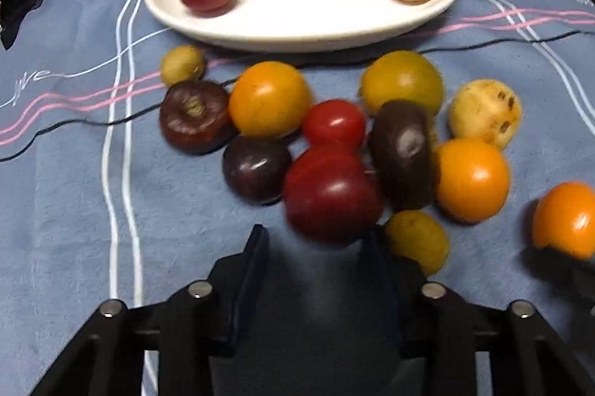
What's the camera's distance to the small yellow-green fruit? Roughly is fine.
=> ~11 cm
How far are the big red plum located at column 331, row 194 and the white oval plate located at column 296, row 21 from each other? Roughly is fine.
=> ~14 cm
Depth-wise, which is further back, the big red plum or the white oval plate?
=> The white oval plate
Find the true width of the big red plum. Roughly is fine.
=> ~3 cm
